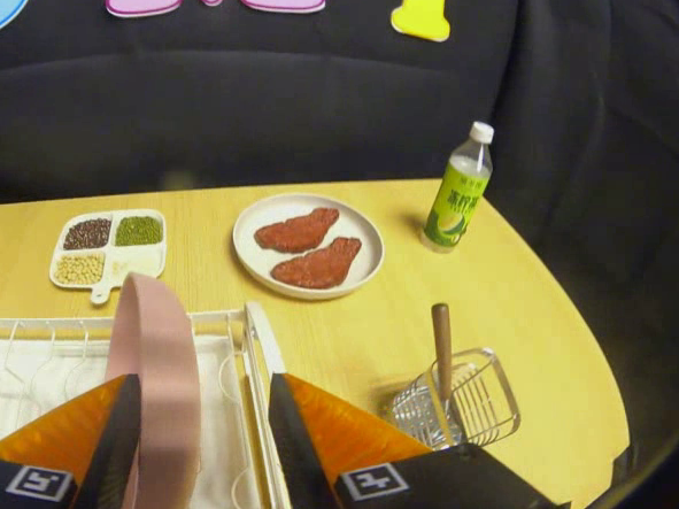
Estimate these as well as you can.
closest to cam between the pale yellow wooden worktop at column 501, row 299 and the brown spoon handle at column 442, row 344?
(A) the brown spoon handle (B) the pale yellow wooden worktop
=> A
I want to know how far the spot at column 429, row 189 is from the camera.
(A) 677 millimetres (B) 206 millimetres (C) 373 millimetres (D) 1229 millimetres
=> A
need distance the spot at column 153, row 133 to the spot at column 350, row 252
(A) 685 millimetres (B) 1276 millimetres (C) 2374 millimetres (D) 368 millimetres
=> D
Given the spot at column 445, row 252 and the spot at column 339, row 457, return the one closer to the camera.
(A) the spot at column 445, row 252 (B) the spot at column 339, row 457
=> B
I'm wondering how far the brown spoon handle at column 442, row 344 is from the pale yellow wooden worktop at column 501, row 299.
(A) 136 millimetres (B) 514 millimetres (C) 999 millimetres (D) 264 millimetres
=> D
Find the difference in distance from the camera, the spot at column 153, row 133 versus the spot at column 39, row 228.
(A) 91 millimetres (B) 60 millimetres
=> A
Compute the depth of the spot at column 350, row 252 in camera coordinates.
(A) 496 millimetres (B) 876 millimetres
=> A
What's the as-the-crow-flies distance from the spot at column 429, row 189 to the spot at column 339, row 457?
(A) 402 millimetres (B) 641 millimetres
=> B
